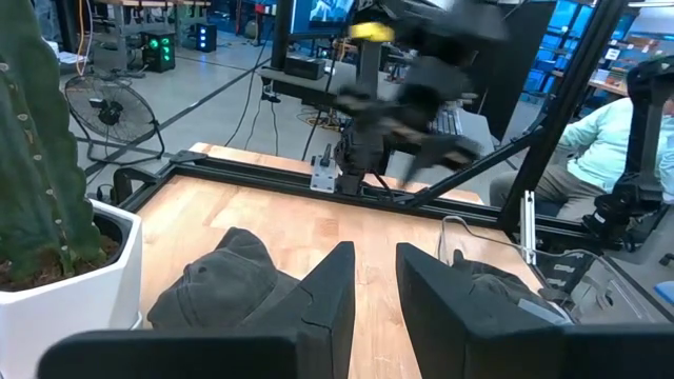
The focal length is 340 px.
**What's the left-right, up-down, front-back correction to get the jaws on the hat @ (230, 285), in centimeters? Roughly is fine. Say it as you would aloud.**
Left by fourteen centimetres, down by eighteen centimetres and forward by twenty-four centimetres

